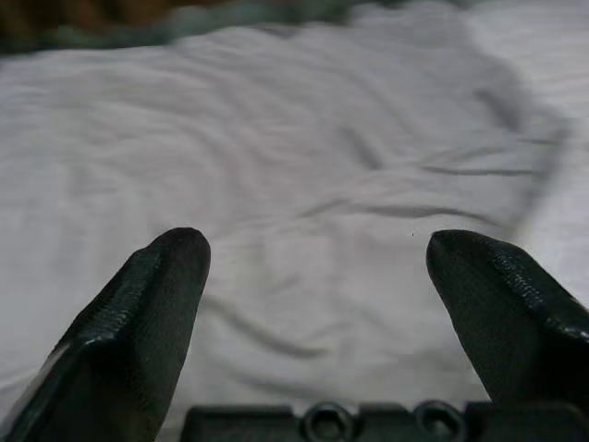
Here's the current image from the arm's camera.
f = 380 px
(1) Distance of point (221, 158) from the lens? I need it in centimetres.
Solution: Looks like 59 cm.
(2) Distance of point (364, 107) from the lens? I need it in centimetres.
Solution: Looks like 62 cm.
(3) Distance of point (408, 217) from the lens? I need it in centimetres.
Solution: Looks like 36 cm.
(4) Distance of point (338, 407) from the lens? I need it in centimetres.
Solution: Looks like 6 cm.
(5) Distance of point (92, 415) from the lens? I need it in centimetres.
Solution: Looks like 6 cm.
